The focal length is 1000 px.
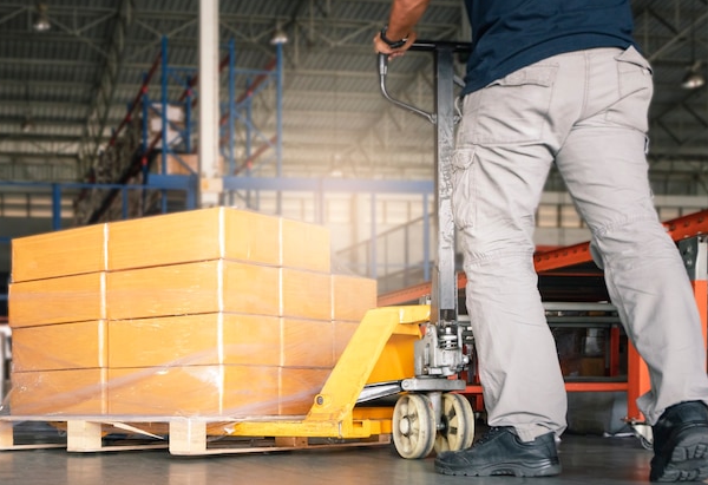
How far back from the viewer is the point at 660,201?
29924 millimetres

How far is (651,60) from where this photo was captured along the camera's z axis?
23189mm

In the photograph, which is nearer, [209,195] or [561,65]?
[561,65]

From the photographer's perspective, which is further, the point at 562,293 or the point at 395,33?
the point at 562,293

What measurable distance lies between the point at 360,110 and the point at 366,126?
178 centimetres

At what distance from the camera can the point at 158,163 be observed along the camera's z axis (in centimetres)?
1447

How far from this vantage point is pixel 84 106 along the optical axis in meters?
27.0

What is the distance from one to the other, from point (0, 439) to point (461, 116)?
8.01 ft

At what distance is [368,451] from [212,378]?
71 cm

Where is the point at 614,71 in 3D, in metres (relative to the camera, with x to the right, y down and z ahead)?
(0.73, -0.48, 2.80)

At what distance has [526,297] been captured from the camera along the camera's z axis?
110 inches

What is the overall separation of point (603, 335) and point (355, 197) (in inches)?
989

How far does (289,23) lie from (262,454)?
18.5 meters

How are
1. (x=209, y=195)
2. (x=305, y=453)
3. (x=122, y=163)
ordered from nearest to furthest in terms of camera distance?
(x=305, y=453)
(x=209, y=195)
(x=122, y=163)

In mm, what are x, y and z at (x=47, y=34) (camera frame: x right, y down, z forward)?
(-6540, -4436, 21375)

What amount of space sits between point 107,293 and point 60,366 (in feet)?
1.36

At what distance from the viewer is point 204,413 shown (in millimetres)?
3726

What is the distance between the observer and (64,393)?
4.18m

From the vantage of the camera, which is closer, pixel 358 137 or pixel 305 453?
pixel 305 453

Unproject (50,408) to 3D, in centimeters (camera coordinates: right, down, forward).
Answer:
(-129, 71, 426)

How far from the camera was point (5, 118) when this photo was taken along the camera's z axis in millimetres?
27216

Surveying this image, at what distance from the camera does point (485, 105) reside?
2828 millimetres

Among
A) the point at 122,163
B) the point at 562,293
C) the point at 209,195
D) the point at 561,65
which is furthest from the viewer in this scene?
the point at 122,163
